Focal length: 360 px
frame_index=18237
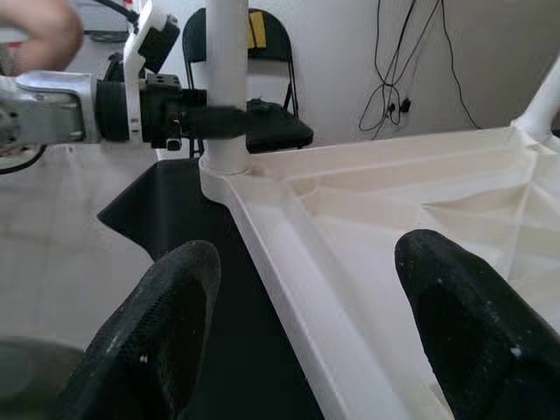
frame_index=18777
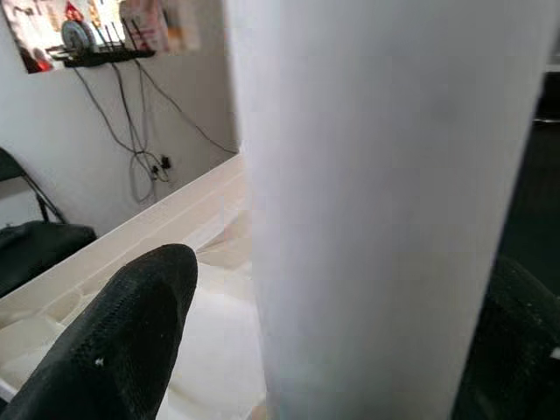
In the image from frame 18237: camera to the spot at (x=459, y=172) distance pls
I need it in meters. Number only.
0.423

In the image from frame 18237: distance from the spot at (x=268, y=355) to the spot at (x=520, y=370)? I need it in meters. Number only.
0.194

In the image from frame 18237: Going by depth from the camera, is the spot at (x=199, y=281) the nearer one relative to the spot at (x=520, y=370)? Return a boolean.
False

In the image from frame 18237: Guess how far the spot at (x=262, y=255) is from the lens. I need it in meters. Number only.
0.281

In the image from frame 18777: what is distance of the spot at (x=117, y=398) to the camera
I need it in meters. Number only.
0.064

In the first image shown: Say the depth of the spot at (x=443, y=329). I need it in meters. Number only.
0.075

